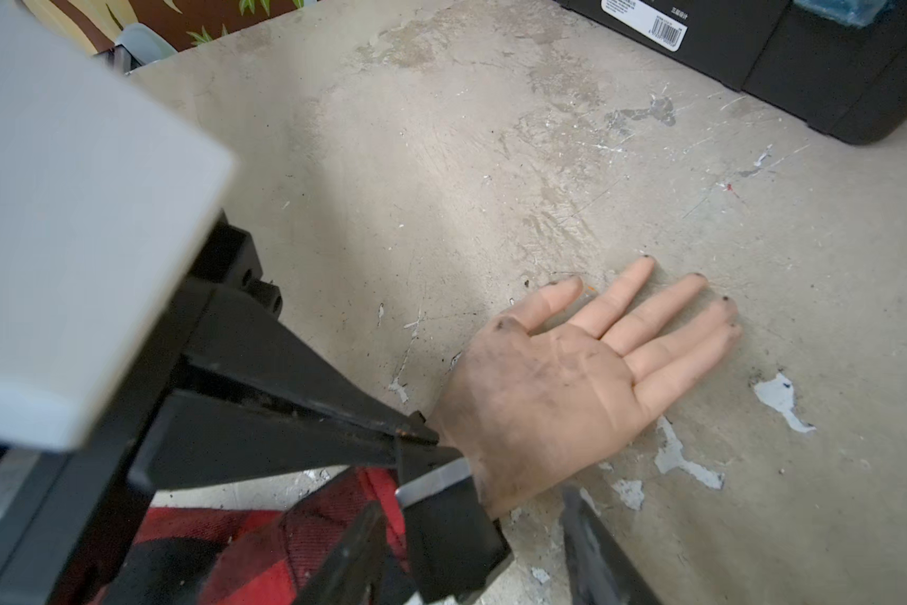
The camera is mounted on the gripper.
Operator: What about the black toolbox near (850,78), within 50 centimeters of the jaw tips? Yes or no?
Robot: yes
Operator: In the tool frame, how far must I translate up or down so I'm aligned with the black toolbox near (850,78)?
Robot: up: 11.5 centimeters
